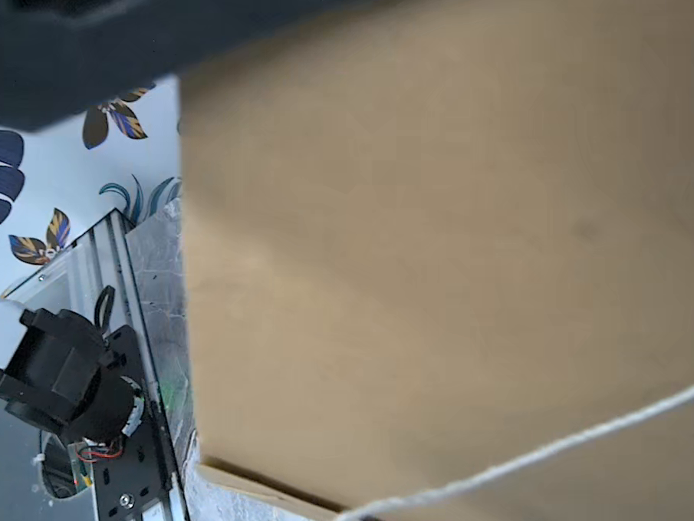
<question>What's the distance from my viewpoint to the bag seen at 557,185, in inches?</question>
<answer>It's 3.1 in away.</answer>
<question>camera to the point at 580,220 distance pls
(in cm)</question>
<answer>It's 8.2 cm away.</answer>
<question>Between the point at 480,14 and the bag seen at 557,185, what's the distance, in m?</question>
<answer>The distance is about 0.026 m.</answer>
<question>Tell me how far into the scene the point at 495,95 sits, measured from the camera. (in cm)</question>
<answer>Approximately 7.1 cm.</answer>
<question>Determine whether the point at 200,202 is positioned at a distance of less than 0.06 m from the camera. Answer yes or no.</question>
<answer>no</answer>
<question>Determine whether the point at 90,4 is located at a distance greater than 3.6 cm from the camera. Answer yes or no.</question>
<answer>yes</answer>
